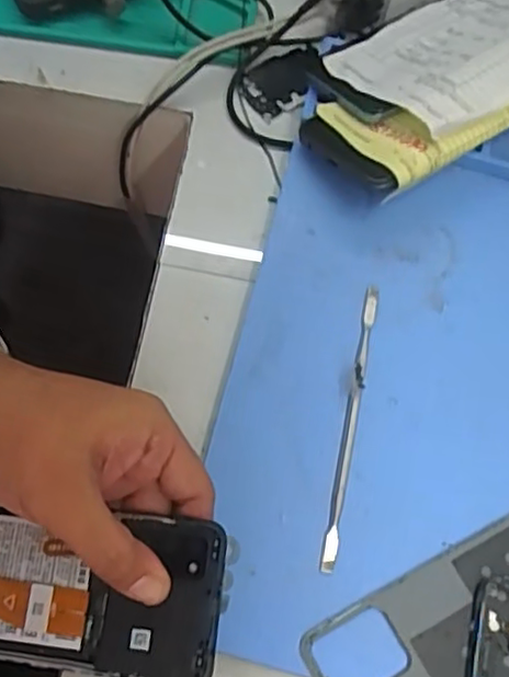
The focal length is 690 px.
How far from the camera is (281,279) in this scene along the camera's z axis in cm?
39.9

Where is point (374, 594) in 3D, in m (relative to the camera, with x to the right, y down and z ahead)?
(0.057, 0.125, 0.333)

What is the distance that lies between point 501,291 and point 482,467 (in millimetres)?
104

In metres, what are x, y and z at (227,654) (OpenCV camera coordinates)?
(-0.013, 0.149, 0.314)

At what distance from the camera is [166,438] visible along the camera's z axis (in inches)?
11.97

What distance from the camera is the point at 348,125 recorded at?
41.7 cm

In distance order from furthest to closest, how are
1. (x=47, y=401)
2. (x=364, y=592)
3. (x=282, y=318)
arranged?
(x=282, y=318)
(x=364, y=592)
(x=47, y=401)

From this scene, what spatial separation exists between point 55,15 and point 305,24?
0.164m

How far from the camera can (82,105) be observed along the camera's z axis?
0.451m

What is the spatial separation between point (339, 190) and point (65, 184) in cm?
22.4

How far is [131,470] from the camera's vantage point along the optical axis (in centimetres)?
30.3

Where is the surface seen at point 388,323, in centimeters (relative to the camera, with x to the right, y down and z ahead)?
(7.2, -0.6, 39.2)

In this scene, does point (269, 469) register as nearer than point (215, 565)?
No

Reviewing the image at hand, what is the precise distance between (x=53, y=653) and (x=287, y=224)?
0.262m

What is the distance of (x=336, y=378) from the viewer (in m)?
0.373

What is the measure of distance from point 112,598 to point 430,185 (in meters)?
0.296

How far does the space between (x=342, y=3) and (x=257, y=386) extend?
27.1cm

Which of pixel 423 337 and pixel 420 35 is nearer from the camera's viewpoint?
pixel 423 337

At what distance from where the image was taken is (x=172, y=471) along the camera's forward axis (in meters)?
0.311

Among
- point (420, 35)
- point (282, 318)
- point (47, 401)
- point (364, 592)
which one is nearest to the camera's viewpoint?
point (47, 401)

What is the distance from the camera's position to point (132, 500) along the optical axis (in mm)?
319

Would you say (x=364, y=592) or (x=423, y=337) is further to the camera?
(x=423, y=337)

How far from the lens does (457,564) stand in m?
0.344
